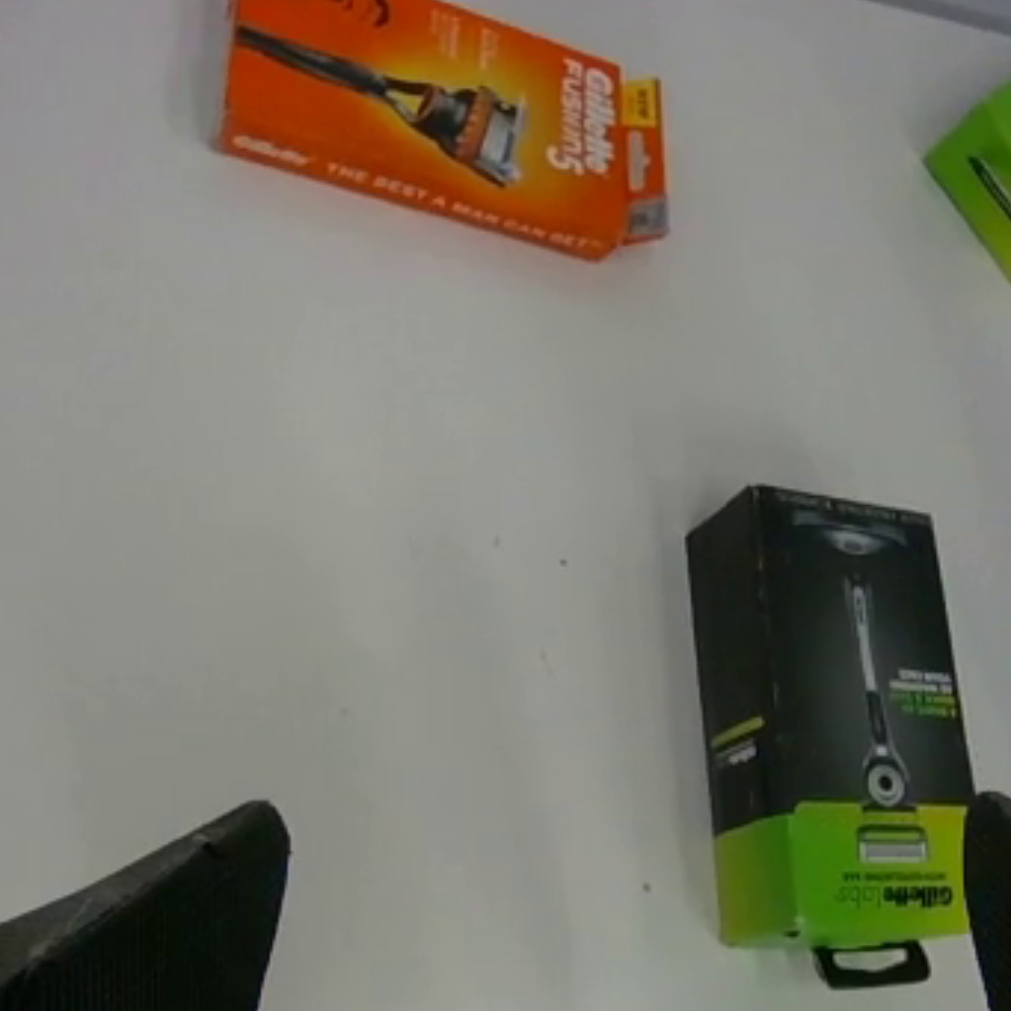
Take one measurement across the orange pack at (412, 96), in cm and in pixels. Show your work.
Actual size ≈ 19.4 cm
Edge pixels: (233, 43), (662, 170)
Size in the image = sqrt((662 - 233)^2 + (170 - 43)^2) = 447 px
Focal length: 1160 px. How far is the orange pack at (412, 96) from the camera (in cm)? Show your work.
Distance from the camera = focal length * actual size / size in the image = 1160 * 19.4 / 447 = 50.3 cm
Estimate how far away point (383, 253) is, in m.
0.490
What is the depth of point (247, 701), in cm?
40.8
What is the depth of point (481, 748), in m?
0.444
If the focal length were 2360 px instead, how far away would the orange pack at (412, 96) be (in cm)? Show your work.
Distance from the camera = focal length * actual size / size in the image = 2360 * 19.4 / 447 = 102.4 cm
